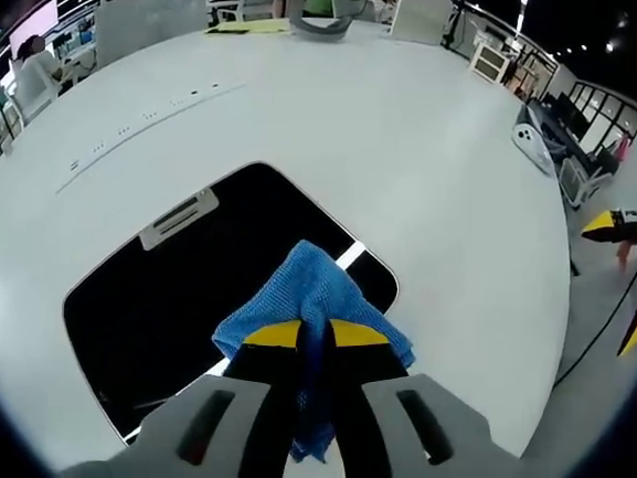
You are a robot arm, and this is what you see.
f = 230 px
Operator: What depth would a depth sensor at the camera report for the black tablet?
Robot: 11.0 cm.
